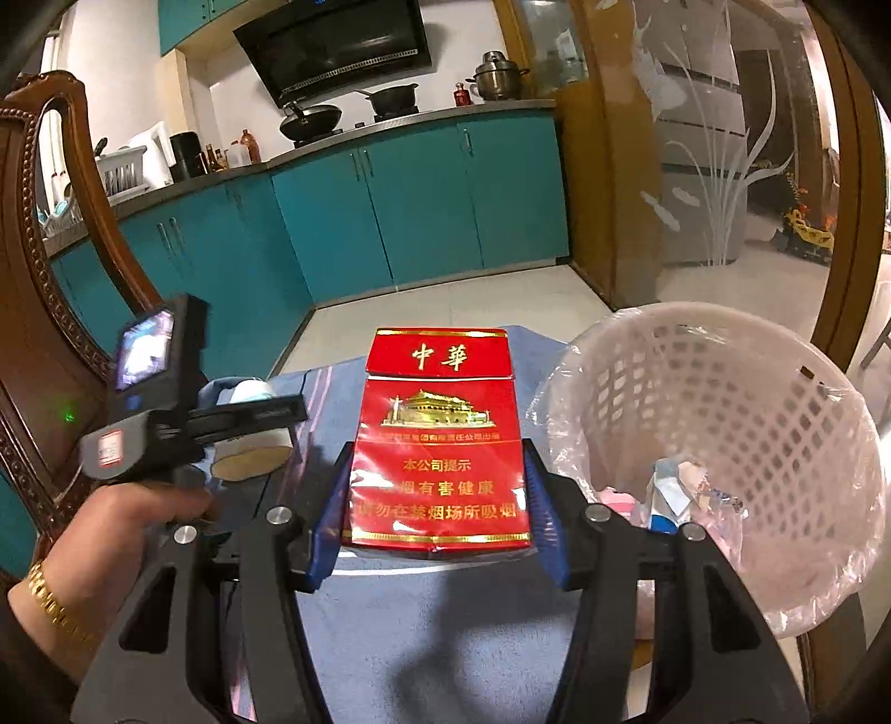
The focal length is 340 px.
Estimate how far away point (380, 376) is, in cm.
12.5
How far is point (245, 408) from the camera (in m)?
0.18
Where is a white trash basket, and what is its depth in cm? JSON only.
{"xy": [724, 390], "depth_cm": 23.9}
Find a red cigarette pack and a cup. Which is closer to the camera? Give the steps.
Red cigarette pack: at (439, 445), depth ≈ 10.7 cm
Cup: at (254, 451), depth ≈ 24.5 cm
Depths: 10.7 < 24.5
Closer: red cigarette pack
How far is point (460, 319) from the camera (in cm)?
128.7
